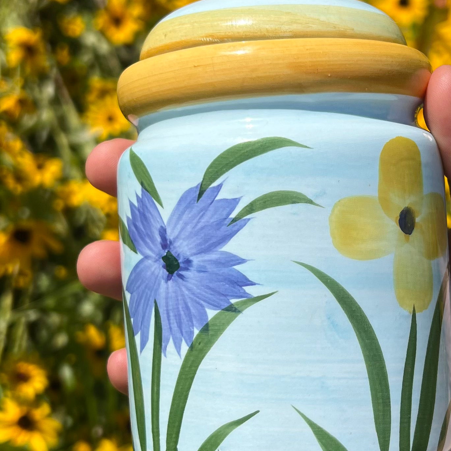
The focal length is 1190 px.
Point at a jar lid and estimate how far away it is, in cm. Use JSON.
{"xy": [270, 38], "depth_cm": 36.0}
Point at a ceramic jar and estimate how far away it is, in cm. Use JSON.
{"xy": [281, 243], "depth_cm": 35.3}
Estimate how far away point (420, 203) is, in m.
0.373
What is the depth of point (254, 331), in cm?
35.3
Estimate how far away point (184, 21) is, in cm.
36.8
